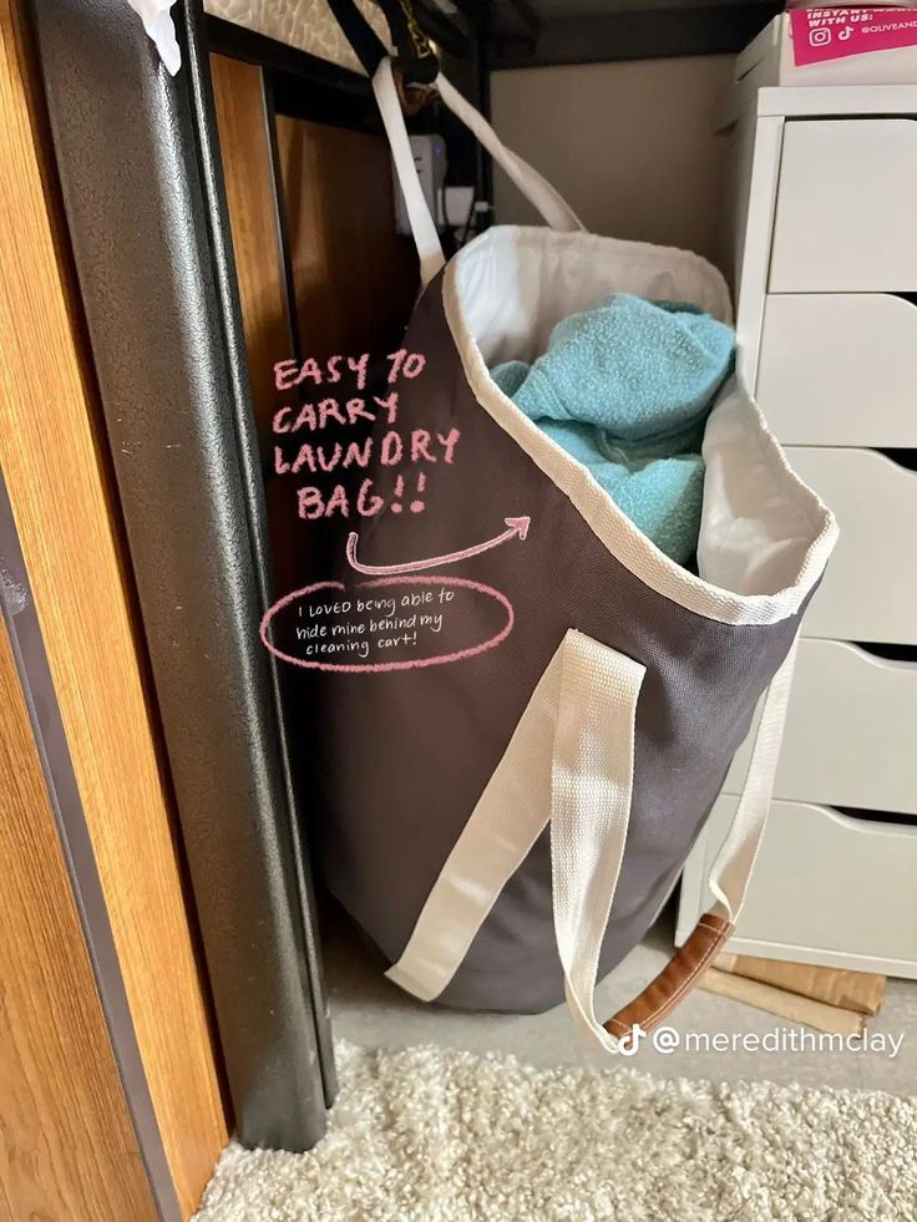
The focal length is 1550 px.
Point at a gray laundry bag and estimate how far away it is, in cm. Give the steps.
Position in the image: (563, 650)
Edge pixels: (541, 1009), (556, 194)
Apparent span = sqrt((556 - 541)^2 + (1009 - 194)^2) = 815 px
Physical span: about 64.0 cm
Distance from the camera = focal length * physical span / apparent span = 1550 * 64.0 / 815 = 121.7 cm
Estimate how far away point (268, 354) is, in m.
1.28
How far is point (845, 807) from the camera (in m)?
1.51
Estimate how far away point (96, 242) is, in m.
1.03
